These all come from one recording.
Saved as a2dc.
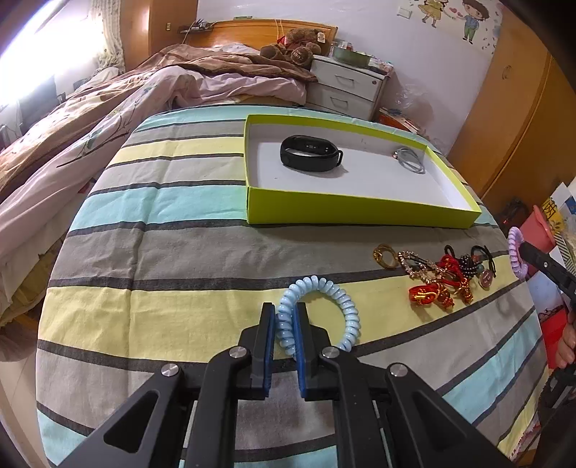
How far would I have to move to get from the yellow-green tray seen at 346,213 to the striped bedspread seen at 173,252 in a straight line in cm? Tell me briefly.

Somewhere around 13.2 cm.

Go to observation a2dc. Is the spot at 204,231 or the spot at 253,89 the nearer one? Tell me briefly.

The spot at 204,231, by the look of it.

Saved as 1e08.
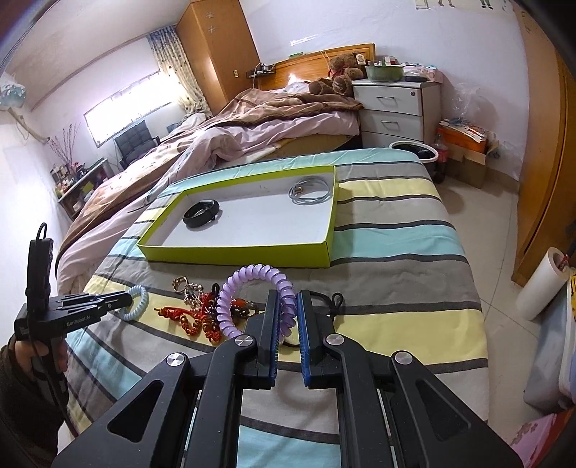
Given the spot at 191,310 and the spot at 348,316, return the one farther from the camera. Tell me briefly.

The spot at 191,310.

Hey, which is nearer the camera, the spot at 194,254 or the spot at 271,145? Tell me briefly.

The spot at 194,254, by the look of it.

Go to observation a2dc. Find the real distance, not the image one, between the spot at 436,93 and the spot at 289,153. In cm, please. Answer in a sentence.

It comes to 158.2 cm.

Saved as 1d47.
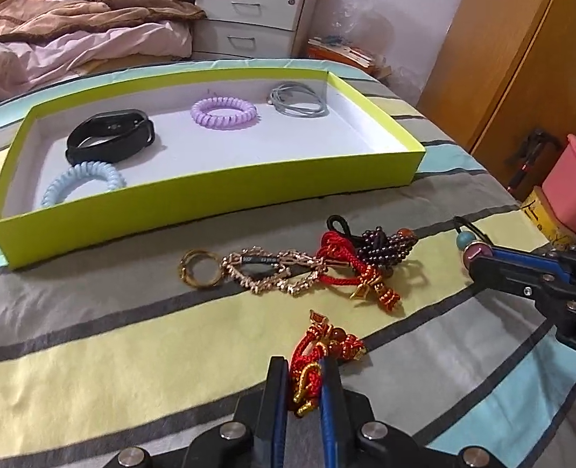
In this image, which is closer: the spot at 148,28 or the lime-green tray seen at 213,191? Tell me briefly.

The lime-green tray seen at 213,191, I think.

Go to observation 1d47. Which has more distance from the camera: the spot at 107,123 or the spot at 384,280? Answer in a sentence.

It would be the spot at 107,123.

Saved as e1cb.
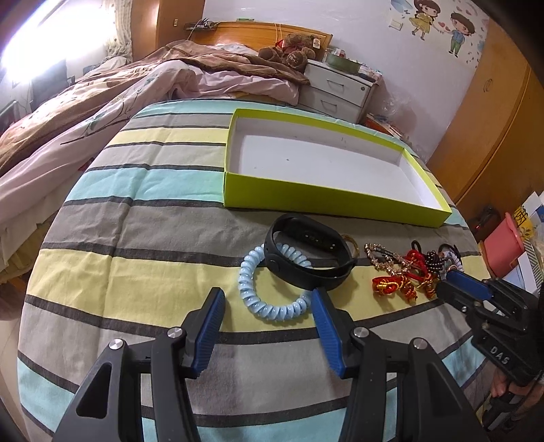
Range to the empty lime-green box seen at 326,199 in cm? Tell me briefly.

Looks like 16.6 cm.

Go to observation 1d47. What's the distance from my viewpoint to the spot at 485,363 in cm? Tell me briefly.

14.5 cm.

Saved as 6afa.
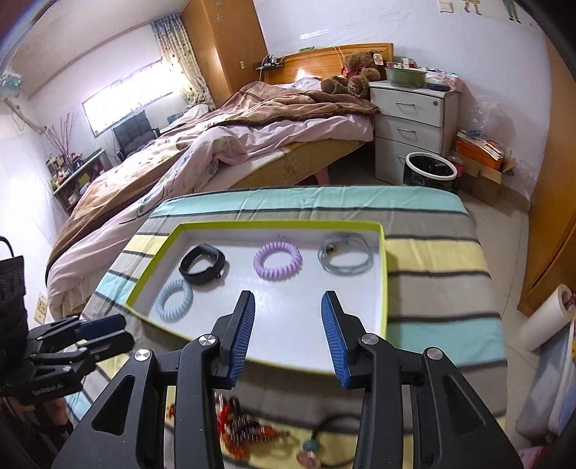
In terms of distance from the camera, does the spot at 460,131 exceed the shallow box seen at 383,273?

Yep.

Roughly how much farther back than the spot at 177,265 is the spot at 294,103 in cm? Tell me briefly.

About 76.3 cm further away.

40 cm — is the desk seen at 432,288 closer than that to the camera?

Yep.

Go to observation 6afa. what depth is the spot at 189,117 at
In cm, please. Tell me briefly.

Depth: 207.5 cm.

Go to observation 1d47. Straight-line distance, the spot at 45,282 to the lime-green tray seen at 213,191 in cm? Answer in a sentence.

It comes to 10.0 cm.

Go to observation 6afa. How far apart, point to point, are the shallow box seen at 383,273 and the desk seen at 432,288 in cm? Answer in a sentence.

The distance is about 6.4 cm.

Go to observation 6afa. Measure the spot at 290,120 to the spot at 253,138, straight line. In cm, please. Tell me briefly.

~20.7 cm

